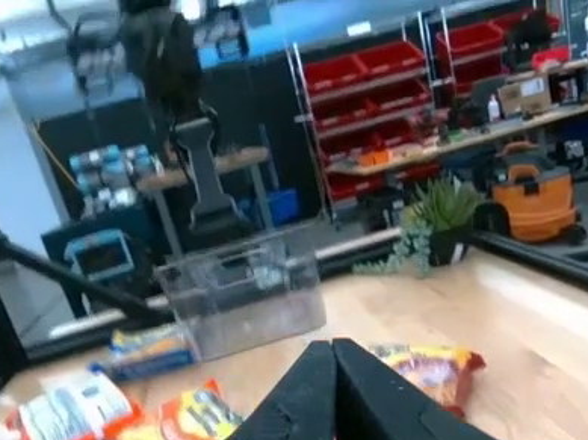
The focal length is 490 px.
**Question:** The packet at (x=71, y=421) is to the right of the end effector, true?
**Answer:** No.

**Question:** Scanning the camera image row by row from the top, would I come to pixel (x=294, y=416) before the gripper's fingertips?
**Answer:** No.

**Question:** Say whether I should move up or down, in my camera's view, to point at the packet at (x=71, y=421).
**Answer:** Down.

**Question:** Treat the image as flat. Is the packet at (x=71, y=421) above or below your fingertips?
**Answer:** Below.

